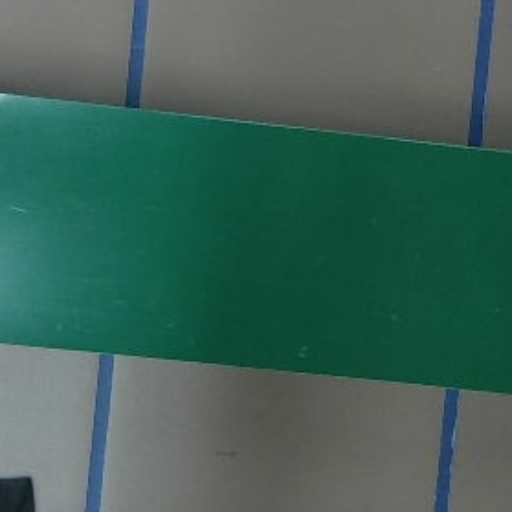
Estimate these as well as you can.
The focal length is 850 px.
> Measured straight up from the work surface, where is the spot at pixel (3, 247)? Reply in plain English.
Its height is 7.2 cm.
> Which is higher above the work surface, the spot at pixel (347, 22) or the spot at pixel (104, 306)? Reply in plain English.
The spot at pixel (104, 306) is higher.
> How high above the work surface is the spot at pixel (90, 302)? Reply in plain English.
It's 7.2 cm up.
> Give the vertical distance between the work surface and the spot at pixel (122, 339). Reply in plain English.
It's 7.2 cm up.
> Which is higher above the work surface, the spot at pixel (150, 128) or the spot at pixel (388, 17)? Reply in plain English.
The spot at pixel (150, 128) is higher.
